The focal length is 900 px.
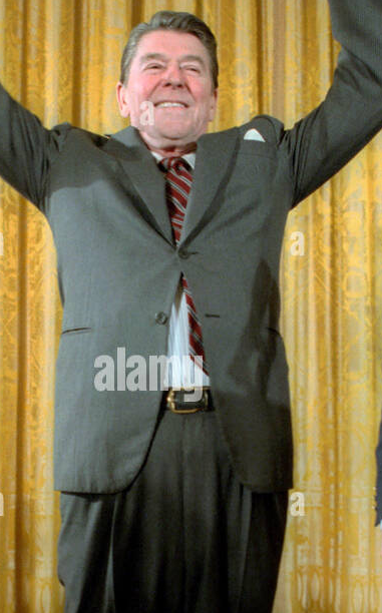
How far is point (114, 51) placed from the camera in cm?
372

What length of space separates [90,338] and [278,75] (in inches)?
102

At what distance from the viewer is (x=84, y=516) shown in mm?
1490

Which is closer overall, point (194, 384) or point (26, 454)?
point (194, 384)

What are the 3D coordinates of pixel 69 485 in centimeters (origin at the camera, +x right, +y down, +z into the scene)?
(-21, 30, 150)

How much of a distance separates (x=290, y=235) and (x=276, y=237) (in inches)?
82.0

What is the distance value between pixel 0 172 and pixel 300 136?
554 mm

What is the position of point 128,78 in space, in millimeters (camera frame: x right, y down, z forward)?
(-117, -419, 1741)

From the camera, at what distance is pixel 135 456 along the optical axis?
1.48 m

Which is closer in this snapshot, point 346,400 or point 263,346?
point 263,346

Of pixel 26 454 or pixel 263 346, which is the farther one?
pixel 26 454

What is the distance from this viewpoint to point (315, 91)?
3830 mm

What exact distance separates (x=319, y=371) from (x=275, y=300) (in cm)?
210

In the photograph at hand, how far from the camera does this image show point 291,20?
12.5ft

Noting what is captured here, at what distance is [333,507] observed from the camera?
364 cm

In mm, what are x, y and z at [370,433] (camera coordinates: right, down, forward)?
(733, 521, 3683)

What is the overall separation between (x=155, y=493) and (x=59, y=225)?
52cm

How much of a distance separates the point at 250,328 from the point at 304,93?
2440 mm

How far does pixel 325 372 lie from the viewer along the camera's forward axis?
370cm

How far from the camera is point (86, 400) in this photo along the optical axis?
5.00 feet

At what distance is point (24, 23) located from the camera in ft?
12.1
